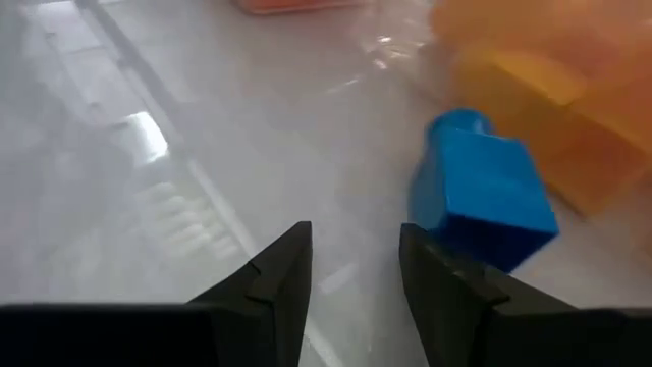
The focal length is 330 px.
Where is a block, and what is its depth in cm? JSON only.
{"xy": [483, 199], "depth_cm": 9.0}
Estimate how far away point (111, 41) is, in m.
0.185
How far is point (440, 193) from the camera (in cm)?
9.4
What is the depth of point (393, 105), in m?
0.173
